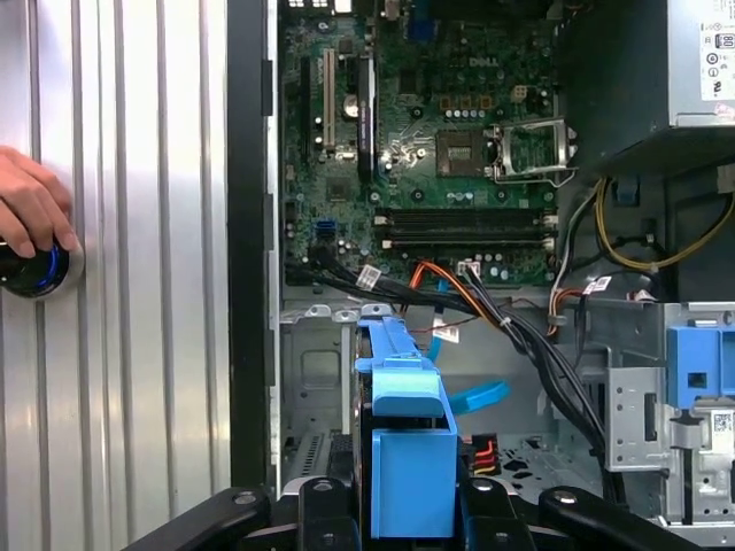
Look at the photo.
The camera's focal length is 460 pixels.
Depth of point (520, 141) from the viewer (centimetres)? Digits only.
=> 40.9
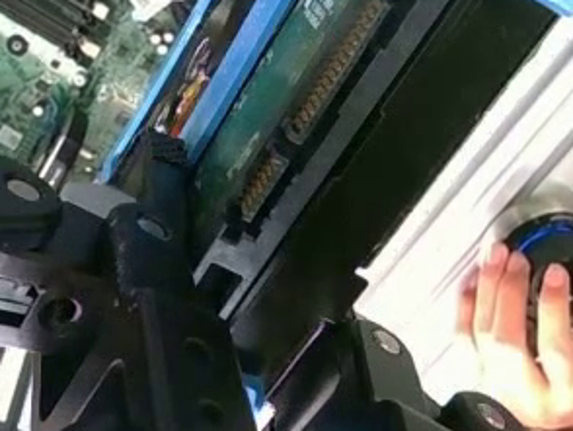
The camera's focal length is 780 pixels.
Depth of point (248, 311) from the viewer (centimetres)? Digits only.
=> 13.1
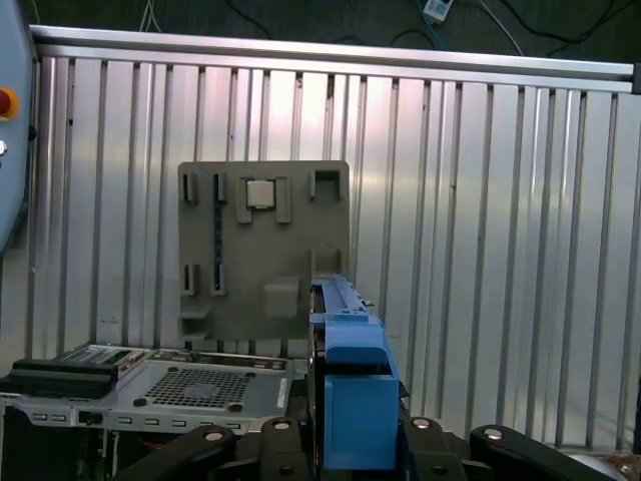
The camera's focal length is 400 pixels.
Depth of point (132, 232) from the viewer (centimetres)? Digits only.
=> 49.1
